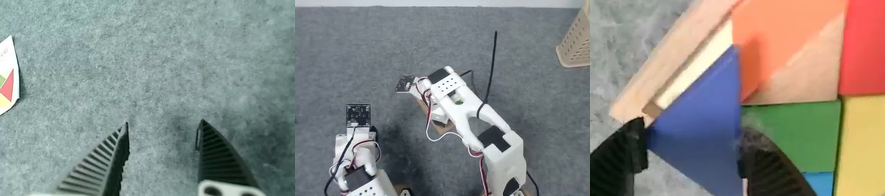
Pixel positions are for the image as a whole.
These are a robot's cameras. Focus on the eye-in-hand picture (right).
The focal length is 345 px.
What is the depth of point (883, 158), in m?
0.136
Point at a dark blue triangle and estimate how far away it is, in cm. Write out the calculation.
Location: (700, 125)
Opposite edges: (646, 130), (739, 128)
Apparent size = sqrt((739 - 646)**2 + (130 - 128)**2) = 93 px
Physical size ~ 3.4 cm
Distance = focal length * physical size / apparent size = 345 * 3.4 / 93 = 12.6 cm
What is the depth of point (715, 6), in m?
0.110
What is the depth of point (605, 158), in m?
0.104
